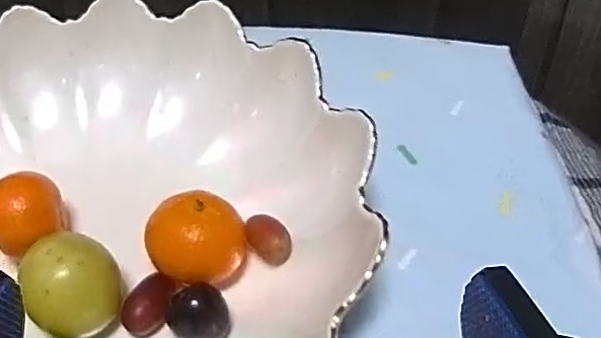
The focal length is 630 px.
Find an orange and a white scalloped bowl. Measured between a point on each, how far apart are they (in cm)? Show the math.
Orange: at (195, 233), depth: about 27.0 cm
White scalloped bowl: at (133, 105), depth: about 36.1 cm
Difference across the image: about 7.0 cm
Depth difference = 36.1 - 27.0 = 9.1 cm
Total distance = sqrt(difference across the image^2 + depth difference^2) = sqrt(7.0^2 + 9.1^2) = 11.5 cm
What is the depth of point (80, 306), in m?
0.250
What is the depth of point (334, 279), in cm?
24.4
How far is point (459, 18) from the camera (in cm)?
47.8
